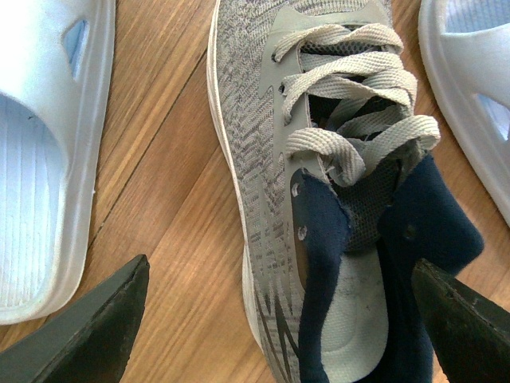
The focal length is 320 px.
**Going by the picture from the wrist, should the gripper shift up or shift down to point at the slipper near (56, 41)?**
up

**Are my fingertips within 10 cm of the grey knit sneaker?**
yes

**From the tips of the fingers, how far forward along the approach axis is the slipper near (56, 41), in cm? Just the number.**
8.8

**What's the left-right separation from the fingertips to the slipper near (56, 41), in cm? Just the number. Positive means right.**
-10.2

